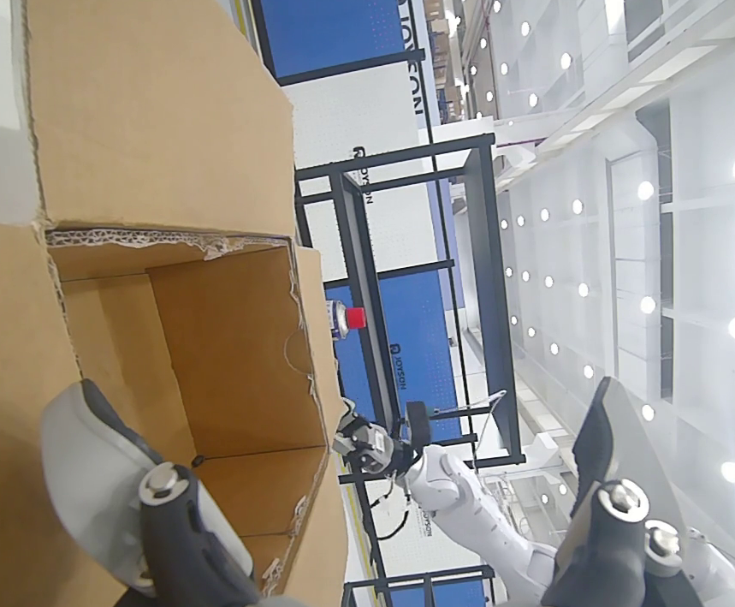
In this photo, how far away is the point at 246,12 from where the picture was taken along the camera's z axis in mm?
3014

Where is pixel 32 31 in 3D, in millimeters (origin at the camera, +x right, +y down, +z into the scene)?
(-96, -78, 126)

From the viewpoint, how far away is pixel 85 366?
1.092 ft

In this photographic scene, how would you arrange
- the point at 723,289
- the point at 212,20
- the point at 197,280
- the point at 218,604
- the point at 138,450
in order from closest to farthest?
the point at 218,604 → the point at 138,450 → the point at 212,20 → the point at 197,280 → the point at 723,289

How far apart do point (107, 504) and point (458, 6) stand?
7314 mm

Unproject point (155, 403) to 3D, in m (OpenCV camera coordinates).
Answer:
(-0.213, 0.099, 0.413)

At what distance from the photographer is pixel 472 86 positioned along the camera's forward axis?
645.2cm

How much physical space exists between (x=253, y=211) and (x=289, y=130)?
0.410ft

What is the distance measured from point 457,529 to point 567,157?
645.0 cm

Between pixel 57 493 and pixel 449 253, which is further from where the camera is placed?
pixel 449 253

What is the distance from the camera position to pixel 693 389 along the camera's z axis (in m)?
4.374

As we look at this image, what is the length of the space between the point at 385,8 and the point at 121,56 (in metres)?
3.331

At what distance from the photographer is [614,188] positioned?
17.252 feet

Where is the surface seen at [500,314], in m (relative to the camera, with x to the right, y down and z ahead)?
(0.338, 0.027, 1.032)

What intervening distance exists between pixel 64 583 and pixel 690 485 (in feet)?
20.733

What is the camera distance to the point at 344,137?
3085mm

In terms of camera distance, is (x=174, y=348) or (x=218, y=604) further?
(x=174, y=348)

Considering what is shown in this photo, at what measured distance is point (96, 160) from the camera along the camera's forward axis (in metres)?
0.151

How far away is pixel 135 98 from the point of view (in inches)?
6.81

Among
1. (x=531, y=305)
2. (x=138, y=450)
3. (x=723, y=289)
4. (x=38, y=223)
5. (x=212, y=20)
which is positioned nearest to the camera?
(x=138, y=450)

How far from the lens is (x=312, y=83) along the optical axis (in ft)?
10.039

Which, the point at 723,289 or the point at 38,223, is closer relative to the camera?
the point at 38,223

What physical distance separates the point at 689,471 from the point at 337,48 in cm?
577.2
